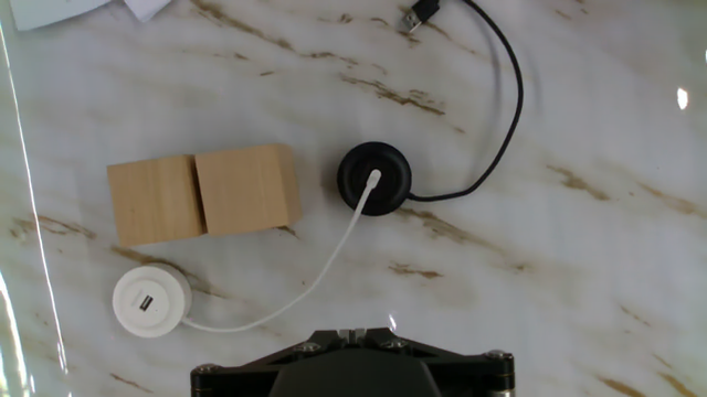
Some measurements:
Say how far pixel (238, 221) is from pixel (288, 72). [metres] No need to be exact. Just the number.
0.13

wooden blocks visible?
Yes

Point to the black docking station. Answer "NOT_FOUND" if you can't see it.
(356, 168)

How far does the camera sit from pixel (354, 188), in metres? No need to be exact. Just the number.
0.39

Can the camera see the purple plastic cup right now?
No

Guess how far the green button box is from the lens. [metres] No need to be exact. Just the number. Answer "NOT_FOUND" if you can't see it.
NOT_FOUND

